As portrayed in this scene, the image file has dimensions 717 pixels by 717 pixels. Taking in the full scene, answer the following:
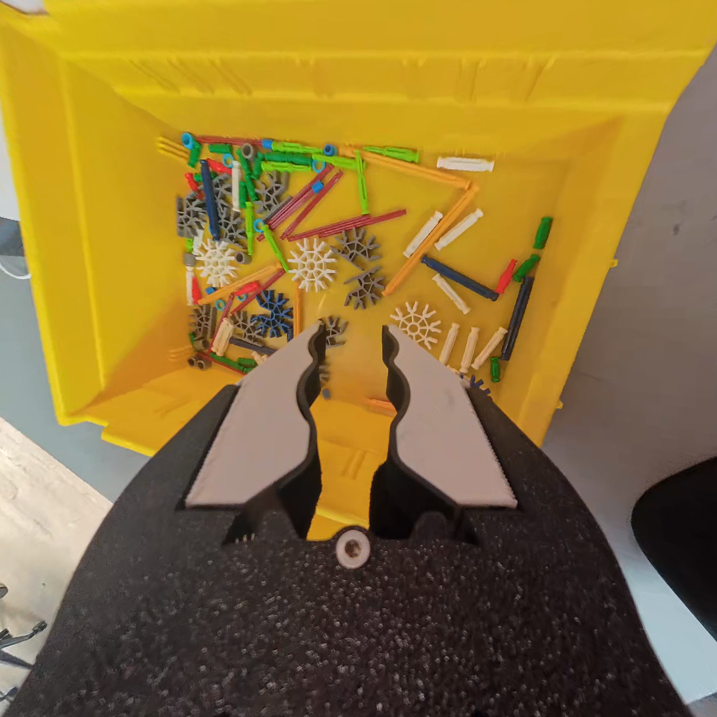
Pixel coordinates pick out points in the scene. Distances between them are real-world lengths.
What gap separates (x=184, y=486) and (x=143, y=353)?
0.702 feet

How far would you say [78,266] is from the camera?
18.3 centimetres

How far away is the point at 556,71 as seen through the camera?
0.372 feet

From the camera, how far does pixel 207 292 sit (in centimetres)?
25.1

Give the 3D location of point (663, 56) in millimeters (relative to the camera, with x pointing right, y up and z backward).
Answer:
(102, 101, -101)

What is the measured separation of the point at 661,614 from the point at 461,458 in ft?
1.014

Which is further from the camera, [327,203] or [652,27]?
[327,203]

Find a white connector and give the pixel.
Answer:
(416,329)

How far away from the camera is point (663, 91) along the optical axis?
0.376ft

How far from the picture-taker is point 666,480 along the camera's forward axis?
0.202 m

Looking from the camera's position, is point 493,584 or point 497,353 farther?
point 497,353

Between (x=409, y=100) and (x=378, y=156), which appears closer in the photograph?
(x=409, y=100)

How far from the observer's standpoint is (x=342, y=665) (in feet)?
0.132

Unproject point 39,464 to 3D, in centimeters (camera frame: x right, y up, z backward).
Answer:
(-171.9, -57.2, -162.1)

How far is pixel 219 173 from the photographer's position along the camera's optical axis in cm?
22.6

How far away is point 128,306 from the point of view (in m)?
0.214

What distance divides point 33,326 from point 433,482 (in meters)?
0.458

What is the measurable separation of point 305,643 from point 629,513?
276mm
